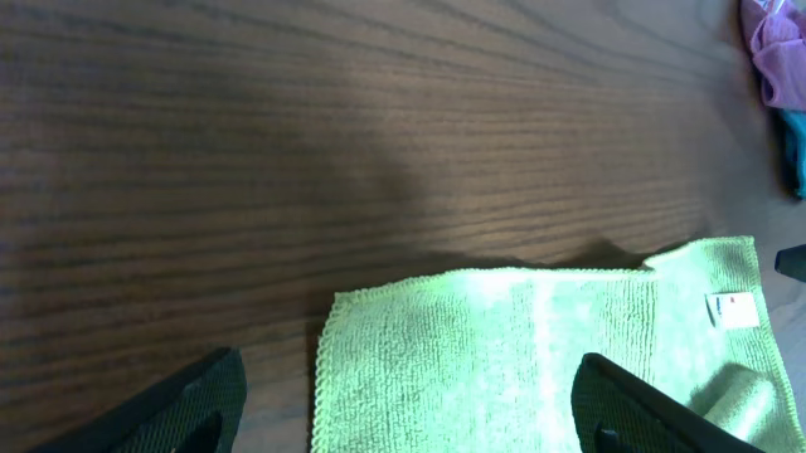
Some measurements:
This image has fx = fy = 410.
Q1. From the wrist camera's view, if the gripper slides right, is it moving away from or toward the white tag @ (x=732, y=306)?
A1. toward

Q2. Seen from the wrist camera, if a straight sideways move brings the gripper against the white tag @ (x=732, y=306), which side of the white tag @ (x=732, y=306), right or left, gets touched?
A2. left

